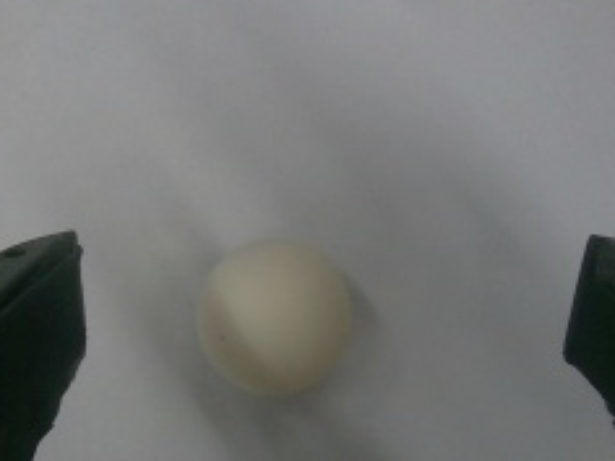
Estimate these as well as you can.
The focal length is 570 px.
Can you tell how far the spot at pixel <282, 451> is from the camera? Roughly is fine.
Looks like 16 cm.
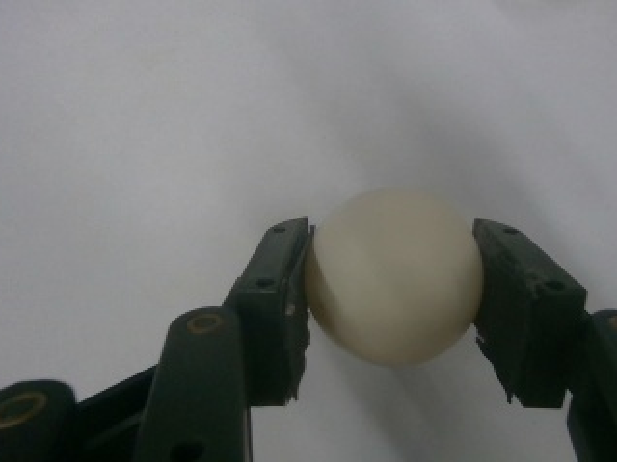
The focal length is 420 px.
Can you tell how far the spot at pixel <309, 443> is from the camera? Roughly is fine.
Looks like 14 cm.
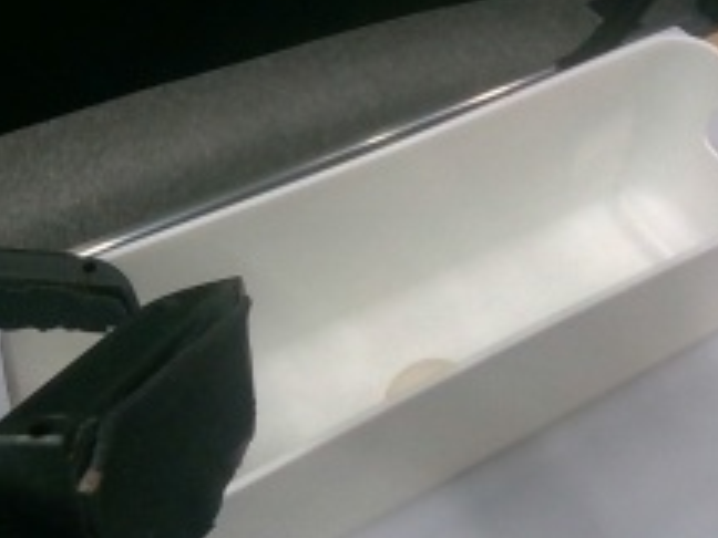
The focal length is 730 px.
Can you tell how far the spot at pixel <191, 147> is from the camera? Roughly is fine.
Looks like 137 cm.
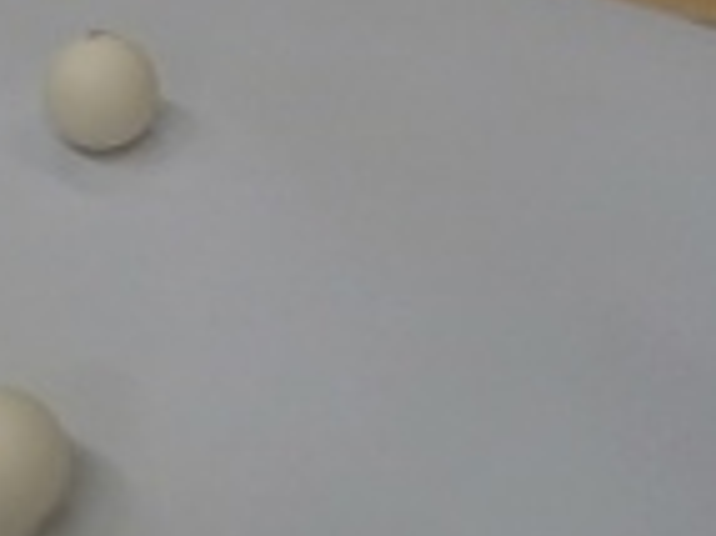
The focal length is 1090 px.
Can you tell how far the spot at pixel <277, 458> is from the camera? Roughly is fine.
Looks like 29 cm.
